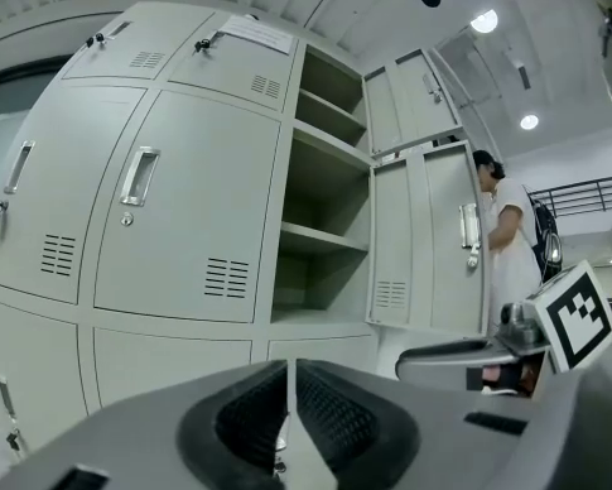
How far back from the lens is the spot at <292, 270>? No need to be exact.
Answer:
around 79 cm
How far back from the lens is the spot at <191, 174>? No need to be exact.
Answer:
around 29 cm
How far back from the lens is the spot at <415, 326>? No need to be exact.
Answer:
around 34 cm
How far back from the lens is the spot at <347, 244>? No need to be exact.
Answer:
around 50 cm
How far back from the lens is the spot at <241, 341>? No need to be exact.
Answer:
around 28 cm
